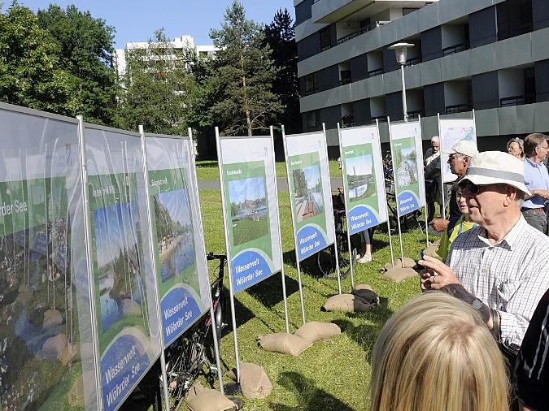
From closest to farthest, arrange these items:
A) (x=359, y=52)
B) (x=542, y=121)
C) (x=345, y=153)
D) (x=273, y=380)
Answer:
1. (x=273, y=380)
2. (x=345, y=153)
3. (x=542, y=121)
4. (x=359, y=52)

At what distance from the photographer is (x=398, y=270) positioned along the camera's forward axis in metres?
9.51

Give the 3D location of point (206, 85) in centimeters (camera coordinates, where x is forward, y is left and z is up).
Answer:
(6262, 702, 1250)

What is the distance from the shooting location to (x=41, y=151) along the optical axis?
100.0 inches

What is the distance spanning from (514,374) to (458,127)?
11.6 meters

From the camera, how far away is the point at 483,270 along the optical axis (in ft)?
10.5

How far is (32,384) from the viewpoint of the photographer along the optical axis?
2.30 meters

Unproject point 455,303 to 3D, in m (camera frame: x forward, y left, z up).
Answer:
(1.88, -0.57, -0.31)

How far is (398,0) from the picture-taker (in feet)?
127

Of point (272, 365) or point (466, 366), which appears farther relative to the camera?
point (272, 365)

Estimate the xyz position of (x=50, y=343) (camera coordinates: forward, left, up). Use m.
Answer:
(2.49, 0.92, -0.57)

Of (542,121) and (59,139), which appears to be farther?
(542,121)

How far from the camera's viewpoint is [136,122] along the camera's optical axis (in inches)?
1800

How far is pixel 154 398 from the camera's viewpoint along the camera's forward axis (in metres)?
4.94

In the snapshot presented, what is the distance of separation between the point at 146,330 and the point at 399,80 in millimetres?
35329

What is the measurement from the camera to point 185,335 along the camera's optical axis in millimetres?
5654

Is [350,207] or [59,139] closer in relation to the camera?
[59,139]

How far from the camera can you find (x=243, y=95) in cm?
5544

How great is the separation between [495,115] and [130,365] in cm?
2864

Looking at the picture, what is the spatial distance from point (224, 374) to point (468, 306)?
450 centimetres

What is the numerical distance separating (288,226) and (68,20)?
50444 millimetres

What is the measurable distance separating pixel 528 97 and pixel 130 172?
28.4 m

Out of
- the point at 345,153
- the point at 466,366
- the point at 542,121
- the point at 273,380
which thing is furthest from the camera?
the point at 542,121
